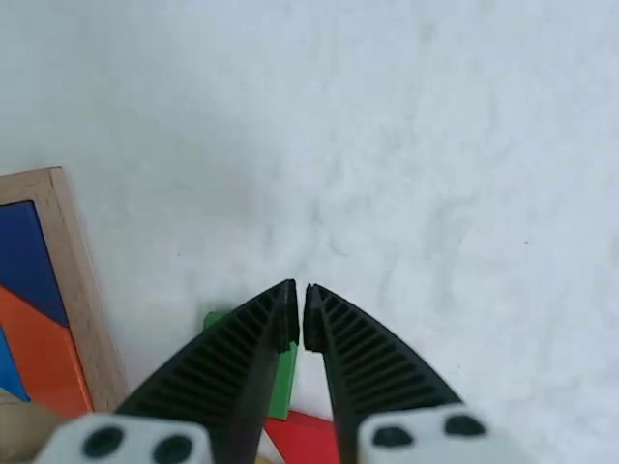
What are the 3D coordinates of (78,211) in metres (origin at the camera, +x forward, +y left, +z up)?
(0.164, 0.090, 0.008)

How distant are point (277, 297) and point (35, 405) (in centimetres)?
13.1

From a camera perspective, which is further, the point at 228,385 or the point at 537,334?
the point at 537,334

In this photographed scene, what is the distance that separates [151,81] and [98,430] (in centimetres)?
11.9

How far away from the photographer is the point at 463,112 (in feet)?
0.487

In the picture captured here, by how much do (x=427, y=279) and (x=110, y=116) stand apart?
12.8 cm

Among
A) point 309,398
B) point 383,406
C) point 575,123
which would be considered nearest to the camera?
point 383,406

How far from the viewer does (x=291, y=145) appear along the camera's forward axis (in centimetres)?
15.4

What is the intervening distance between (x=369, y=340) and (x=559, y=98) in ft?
0.349

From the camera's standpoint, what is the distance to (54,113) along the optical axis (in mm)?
157

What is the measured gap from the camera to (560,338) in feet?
0.530

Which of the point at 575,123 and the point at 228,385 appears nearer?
the point at 228,385

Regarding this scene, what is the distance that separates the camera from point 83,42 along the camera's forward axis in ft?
0.499

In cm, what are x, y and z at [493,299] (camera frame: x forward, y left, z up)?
(16.0, -6.4, -2.4)

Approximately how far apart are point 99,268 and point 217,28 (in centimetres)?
9.9

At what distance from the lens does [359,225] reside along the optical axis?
0.520 feet

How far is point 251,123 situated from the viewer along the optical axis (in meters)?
0.154

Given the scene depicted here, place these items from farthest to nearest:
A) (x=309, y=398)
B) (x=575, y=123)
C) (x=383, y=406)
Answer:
(x=309, y=398) → (x=575, y=123) → (x=383, y=406)

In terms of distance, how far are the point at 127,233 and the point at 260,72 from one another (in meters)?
0.077

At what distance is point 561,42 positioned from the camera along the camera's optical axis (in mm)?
142

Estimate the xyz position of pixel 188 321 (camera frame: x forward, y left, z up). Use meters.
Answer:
(0.170, 0.051, -0.035)

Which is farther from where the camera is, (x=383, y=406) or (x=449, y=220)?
(x=449, y=220)

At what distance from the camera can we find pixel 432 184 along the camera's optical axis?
0.154 metres
